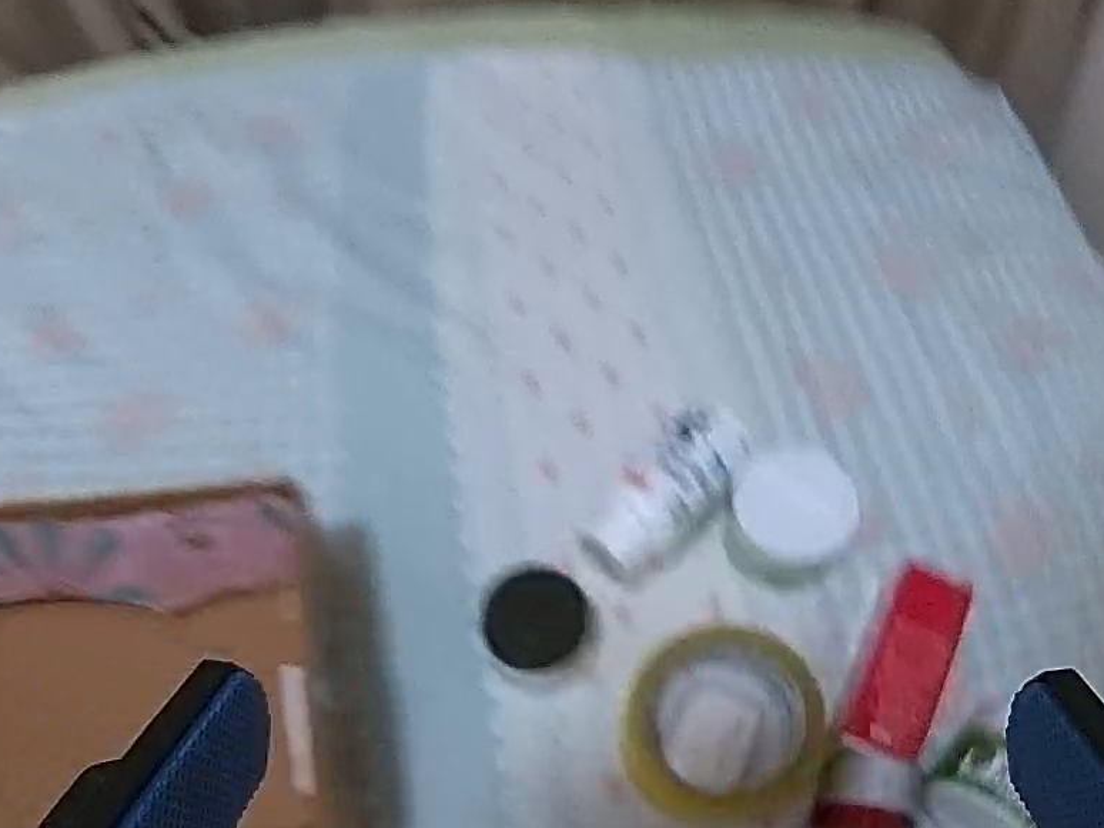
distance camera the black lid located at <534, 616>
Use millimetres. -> 416 mm
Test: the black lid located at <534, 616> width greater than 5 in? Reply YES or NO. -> NO
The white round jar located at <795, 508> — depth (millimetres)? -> 465 mm
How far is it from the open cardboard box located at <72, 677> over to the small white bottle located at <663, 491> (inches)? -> 14 in
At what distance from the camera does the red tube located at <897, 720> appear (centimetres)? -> 39 cm
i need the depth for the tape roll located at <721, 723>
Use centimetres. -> 43 cm
